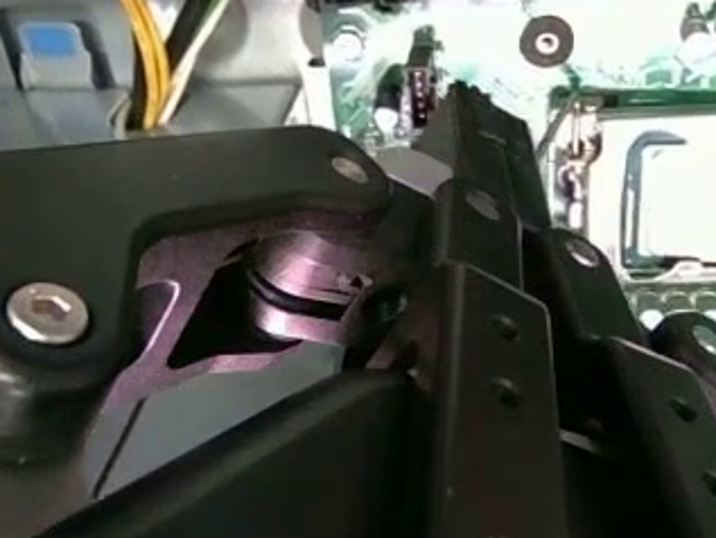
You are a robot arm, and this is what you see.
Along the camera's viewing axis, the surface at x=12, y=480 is 7 cm out.
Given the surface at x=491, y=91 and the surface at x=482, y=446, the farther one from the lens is the surface at x=491, y=91.
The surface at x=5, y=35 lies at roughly 22 cm from the camera.
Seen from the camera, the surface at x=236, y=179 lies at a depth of 10 cm.
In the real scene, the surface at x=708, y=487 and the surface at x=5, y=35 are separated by 20 cm, point to point.
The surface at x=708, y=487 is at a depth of 9 cm.
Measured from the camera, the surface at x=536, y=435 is 8 cm away.
